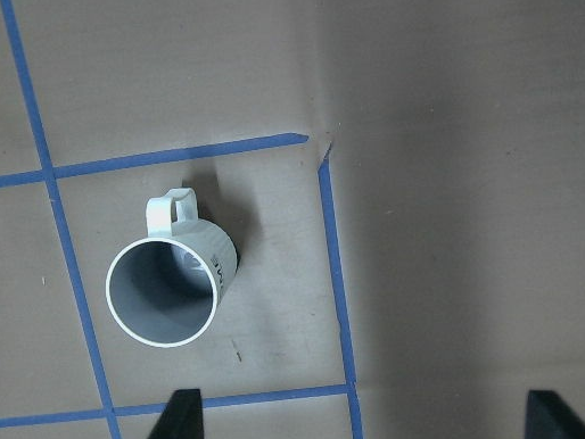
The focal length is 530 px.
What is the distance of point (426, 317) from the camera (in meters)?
0.475

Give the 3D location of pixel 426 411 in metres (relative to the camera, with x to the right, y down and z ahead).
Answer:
(0.127, 0.182, 0.497)

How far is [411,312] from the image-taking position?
1.559 ft

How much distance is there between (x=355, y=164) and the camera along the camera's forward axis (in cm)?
44.9

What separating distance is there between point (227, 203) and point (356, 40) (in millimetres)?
173

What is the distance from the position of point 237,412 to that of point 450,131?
0.328 m

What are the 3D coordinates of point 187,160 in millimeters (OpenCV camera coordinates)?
(-90, -50, 462)

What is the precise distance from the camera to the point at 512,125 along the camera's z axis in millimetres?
430

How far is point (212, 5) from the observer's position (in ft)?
1.408

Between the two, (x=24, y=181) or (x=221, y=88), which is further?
(x=24, y=181)

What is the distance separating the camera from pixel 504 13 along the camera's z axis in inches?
16.19

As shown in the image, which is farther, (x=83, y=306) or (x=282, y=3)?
(x=83, y=306)

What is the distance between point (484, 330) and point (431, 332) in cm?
4.7

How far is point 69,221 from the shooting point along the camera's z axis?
0.484 meters

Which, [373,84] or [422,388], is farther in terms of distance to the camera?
[422,388]

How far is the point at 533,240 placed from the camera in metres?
0.451

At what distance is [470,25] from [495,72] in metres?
0.042

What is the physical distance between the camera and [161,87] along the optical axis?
0.448m

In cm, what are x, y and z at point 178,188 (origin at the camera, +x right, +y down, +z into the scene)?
(-9.5, -2.6, 44.7)

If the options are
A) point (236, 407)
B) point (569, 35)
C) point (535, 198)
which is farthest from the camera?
point (236, 407)

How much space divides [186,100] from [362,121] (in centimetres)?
14.8

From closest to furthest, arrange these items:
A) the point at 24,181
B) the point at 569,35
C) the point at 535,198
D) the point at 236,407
the point at 569,35 → the point at 535,198 → the point at 24,181 → the point at 236,407

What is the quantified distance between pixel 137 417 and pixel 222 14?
38.4 cm
